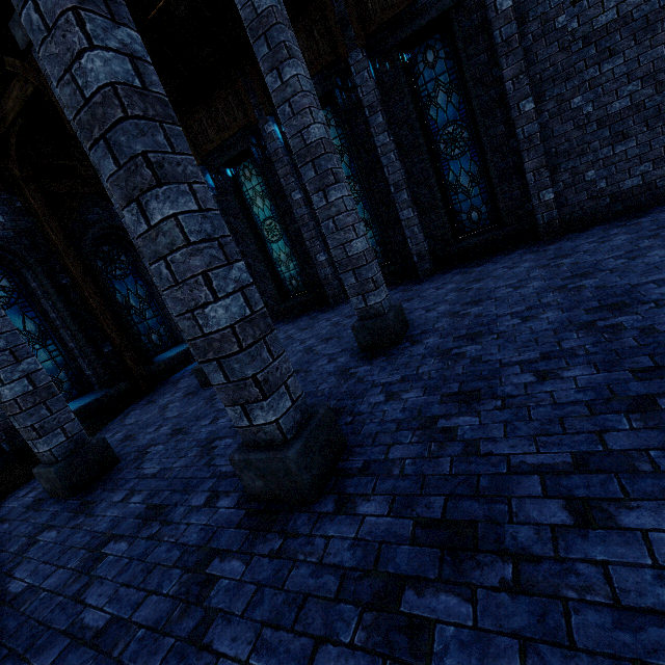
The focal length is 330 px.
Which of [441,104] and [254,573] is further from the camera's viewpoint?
[441,104]

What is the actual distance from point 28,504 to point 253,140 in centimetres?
993

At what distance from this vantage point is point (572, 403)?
2.56 m

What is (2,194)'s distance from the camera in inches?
303

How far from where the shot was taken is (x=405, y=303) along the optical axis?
744cm

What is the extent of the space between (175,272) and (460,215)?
8.43m

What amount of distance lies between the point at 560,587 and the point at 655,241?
5876mm

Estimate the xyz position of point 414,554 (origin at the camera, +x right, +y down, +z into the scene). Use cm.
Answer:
(47, 129, 193)

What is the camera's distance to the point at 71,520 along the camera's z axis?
3.97 m

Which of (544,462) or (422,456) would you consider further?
(422,456)

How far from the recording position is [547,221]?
25.6 feet

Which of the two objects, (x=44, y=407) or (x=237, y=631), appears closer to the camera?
(x=237, y=631)

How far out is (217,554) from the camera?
2527 mm

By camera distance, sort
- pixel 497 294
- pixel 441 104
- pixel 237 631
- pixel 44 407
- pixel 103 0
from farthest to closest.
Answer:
pixel 441 104 > pixel 497 294 > pixel 44 407 > pixel 103 0 > pixel 237 631

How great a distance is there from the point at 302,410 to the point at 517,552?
172 centimetres

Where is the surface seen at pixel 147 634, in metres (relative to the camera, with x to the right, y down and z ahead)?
(-1.18, 1.92, 2.12)

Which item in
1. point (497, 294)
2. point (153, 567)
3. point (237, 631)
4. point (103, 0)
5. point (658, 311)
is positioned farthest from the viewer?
point (497, 294)

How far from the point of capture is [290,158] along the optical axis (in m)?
9.87

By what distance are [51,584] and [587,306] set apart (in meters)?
6.20

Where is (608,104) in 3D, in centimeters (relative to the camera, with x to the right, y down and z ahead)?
(558, -461, 673)

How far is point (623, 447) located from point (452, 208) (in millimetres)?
8100

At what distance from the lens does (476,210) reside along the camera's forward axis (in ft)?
28.6

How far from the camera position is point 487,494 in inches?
83.0
